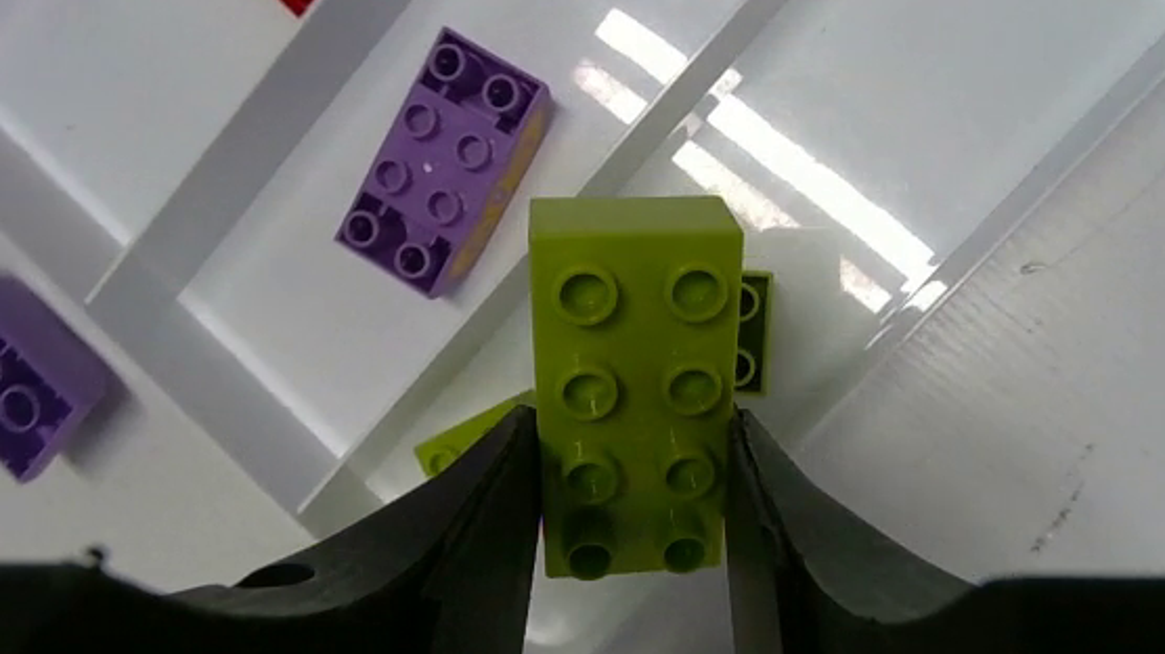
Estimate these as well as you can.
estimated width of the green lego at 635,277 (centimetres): 2.8
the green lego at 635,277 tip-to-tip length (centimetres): 5.9
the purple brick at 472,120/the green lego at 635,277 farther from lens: purple brick
